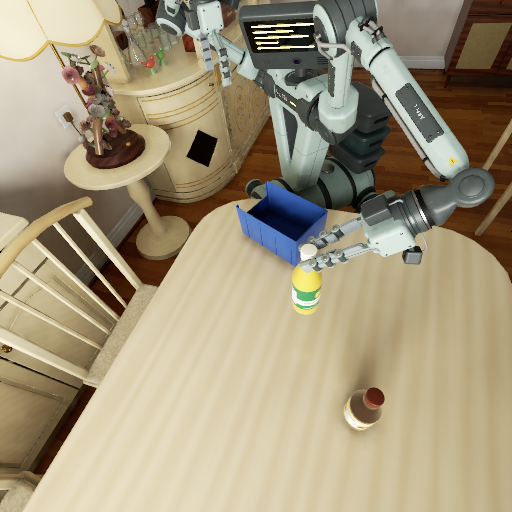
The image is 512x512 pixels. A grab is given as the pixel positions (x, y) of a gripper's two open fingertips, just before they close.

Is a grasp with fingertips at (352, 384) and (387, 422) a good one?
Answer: Yes

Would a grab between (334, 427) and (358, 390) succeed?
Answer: No

